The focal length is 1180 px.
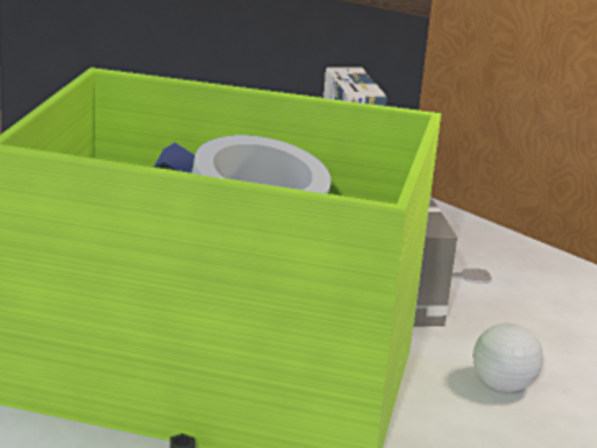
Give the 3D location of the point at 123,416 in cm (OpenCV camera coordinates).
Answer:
(-13.4, 14.7, 89.7)

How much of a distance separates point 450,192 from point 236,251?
74.8 cm

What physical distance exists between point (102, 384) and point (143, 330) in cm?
6.3

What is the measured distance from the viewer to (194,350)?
0.859m

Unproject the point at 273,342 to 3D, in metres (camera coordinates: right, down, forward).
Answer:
(-0.018, 0.084, 0.841)

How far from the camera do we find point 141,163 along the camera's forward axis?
102.7 centimetres

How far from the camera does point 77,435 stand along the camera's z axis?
2.931 feet

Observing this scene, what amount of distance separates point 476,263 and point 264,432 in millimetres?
417

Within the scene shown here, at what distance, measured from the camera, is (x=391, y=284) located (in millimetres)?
802

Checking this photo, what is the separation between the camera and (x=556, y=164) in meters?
1.405

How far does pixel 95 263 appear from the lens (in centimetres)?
84.8

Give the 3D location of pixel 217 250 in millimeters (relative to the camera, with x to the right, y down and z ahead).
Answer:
(-57, 18, 822)

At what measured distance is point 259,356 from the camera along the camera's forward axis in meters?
0.848

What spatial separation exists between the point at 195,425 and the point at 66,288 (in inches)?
5.61

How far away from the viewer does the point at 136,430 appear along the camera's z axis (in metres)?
0.900

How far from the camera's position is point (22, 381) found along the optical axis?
90.7 centimetres
